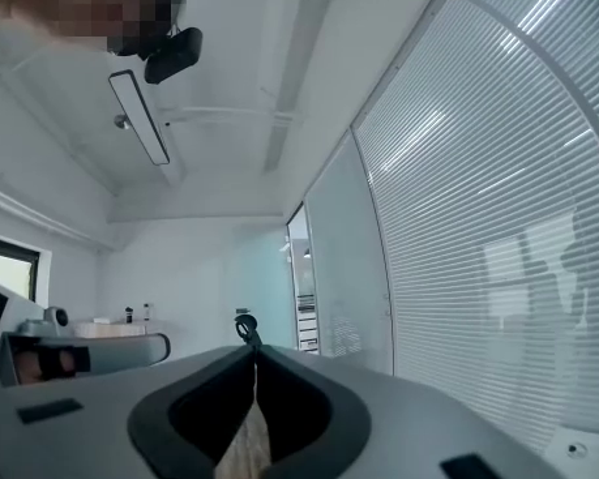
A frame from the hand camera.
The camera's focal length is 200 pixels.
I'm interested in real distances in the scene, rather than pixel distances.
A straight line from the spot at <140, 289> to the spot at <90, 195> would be 5.8ft long.
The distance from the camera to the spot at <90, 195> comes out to 6.6ft.
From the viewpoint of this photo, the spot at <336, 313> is 5.6ft away.
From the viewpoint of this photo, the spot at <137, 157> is 7.6ft away.
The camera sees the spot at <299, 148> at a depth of 7.9ft.
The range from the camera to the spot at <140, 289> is 7.8ft.
